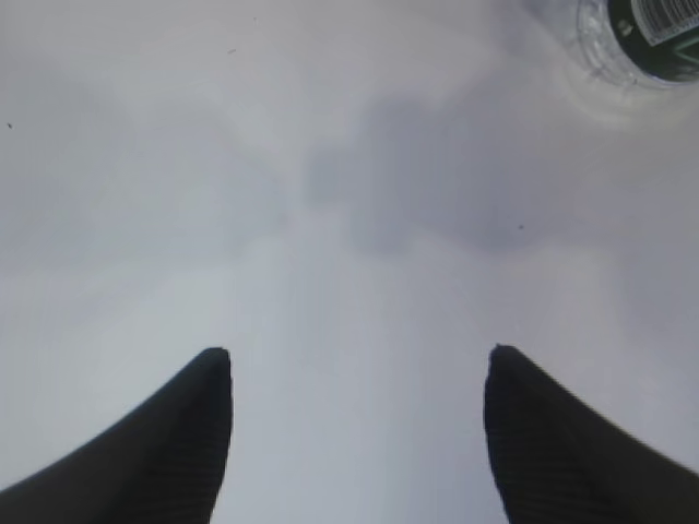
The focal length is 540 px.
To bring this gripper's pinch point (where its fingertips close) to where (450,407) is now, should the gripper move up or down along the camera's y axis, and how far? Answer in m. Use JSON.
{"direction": "down", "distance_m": 0.042}

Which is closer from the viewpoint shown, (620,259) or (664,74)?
(664,74)

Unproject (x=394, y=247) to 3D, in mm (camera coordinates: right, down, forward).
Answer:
(20, 1, 234)

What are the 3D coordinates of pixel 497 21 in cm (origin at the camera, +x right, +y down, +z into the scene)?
(6.2, -9.3, 22.7)

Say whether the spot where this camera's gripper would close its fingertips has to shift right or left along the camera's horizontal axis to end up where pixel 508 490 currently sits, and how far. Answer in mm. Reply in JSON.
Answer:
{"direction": "right", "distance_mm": 29}

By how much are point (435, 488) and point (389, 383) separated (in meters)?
0.053

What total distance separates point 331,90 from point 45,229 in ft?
0.432

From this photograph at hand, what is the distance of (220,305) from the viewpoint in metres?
0.232

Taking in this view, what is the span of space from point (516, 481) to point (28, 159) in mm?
215

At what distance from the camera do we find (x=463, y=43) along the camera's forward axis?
22.7 cm

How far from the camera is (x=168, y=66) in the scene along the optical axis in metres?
0.220

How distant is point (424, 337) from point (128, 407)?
13.2 centimetres

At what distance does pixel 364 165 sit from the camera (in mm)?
230

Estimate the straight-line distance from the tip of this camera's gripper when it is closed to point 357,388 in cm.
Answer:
12.3

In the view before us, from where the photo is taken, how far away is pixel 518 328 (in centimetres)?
24.1

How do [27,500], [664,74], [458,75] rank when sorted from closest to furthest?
1. [27,500]
2. [664,74]
3. [458,75]

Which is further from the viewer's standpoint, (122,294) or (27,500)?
(122,294)

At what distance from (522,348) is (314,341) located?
0.094m

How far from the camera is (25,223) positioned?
8.75 inches

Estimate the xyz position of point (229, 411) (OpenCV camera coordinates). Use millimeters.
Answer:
(-26, 36, 116)

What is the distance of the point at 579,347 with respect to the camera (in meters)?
0.244

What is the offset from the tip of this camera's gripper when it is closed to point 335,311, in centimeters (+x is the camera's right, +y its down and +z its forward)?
(-0.8, -0.2, 11.5)

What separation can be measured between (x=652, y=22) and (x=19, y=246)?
0.827 ft

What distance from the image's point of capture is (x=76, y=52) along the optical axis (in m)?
0.217

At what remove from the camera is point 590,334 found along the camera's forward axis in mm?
243

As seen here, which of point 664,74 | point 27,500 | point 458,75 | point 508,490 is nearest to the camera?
point 27,500
